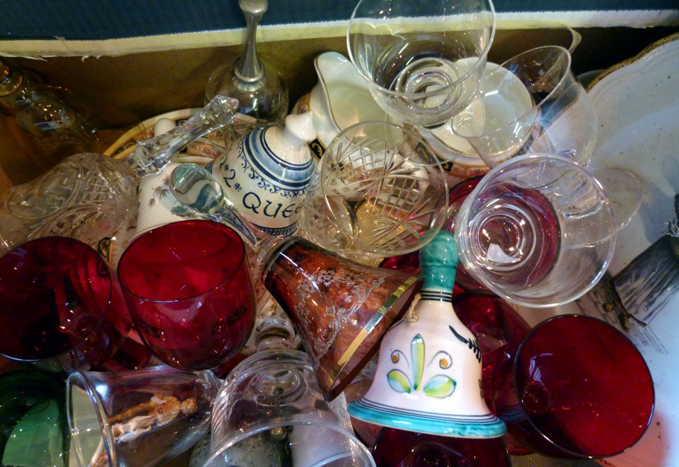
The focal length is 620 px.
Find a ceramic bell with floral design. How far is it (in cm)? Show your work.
Pixel: (430, 363)
Endpoints: (428, 432), (442, 231)
Span in the image = √((442 - 428)² + (432 - 231)²) = 201 px
Real span ≈ 9.7 cm
Distance from the camera = focal length × real span / span in the image = 620 × 9.7 / 201 = 29.9 cm
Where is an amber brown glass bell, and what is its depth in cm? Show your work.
Pixel: (335, 306)
Endpoints: (274, 241), (376, 349)
Span in the image = √((376 - 274)² + (349 - 241)²) = 149 px
Real span ≈ 7.6 cm
Distance from the camera = focal length × real span / span in the image = 620 × 7.6 / 149 = 31.6 cm
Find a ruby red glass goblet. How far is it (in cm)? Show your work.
Pixel: (573, 389)
Endpoints: (491, 376), (652, 402)
Span in the image = √((652 - 491)² + (402 - 376)²) = 163 px
Real span ≈ 9.3 cm
Distance from the camera = focal length × real span / span in the image = 620 × 9.3 / 163 = 35.4 cm
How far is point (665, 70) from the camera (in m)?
0.371
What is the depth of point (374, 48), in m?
0.362
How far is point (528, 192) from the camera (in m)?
0.365
